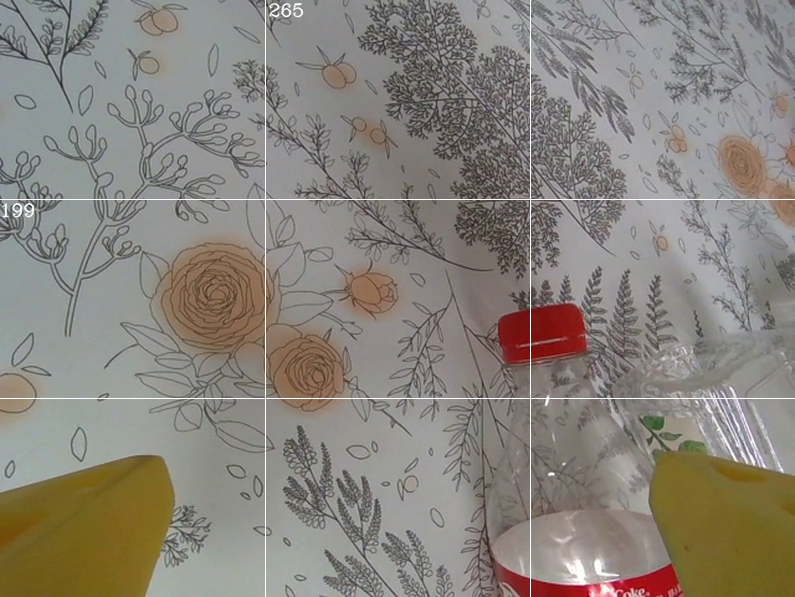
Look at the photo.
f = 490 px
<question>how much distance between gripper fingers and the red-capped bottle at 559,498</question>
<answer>About 13.4 cm.</answer>
